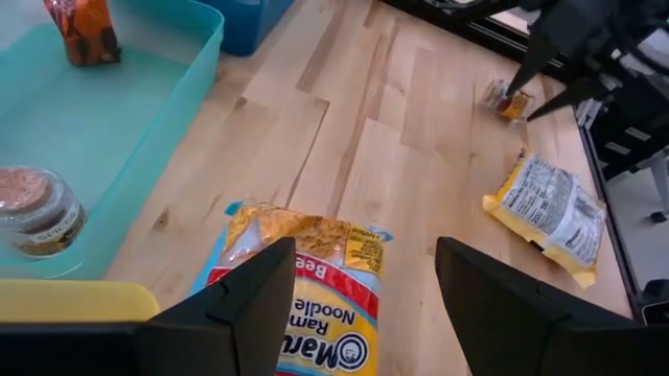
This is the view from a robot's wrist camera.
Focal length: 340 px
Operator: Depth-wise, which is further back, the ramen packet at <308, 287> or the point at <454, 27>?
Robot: point at <454, 27>
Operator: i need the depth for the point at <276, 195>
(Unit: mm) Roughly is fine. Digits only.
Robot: 296
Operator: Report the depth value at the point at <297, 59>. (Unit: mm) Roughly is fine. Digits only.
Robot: 407
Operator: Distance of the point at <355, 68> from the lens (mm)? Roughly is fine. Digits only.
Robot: 431
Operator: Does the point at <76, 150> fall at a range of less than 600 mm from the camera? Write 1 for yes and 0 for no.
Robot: 1
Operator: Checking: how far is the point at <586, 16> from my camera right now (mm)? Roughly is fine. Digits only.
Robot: 267
